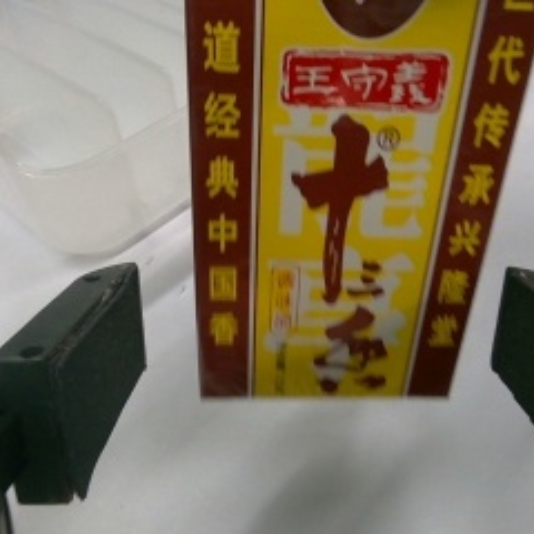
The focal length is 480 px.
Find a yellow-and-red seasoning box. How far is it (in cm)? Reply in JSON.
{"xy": [359, 94], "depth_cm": 8.6}
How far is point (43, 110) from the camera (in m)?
0.20
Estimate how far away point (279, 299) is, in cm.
10.3
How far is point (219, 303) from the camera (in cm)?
10.3
